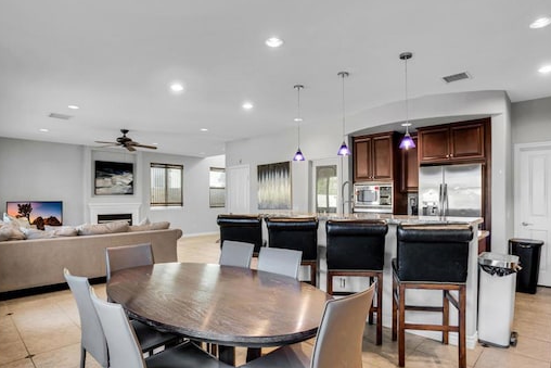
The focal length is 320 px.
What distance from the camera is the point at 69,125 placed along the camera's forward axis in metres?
6.42

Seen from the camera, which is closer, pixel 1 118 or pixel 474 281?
pixel 474 281

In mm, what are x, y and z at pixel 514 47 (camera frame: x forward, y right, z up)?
(3038, 2244, 1276)

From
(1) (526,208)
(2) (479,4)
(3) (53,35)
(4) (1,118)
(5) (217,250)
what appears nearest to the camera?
(2) (479,4)

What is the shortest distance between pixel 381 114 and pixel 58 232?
506 centimetres

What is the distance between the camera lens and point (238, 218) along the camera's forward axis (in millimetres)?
3358

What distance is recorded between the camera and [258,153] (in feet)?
24.6

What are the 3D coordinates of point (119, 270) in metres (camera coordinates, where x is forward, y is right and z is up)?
(2.53, -1.21, -0.68)

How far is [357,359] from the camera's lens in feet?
4.84

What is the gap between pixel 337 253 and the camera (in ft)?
8.94

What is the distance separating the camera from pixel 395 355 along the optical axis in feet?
8.28

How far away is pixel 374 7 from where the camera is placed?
2.45m

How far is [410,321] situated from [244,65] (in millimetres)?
3066

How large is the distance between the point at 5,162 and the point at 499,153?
9781 mm

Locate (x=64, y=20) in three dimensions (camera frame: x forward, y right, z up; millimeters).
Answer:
(2705, -1675, 1297)

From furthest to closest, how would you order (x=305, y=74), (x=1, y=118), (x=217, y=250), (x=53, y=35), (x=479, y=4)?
1. (x=217, y=250)
2. (x=1, y=118)
3. (x=305, y=74)
4. (x=53, y=35)
5. (x=479, y=4)

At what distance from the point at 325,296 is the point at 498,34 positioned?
2733 mm

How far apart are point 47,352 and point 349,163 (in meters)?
4.96

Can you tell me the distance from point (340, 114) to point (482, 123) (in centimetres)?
213

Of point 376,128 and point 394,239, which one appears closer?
point 394,239

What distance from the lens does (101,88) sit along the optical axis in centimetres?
433

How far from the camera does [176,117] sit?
5.88 metres

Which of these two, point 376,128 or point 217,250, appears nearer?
point 376,128
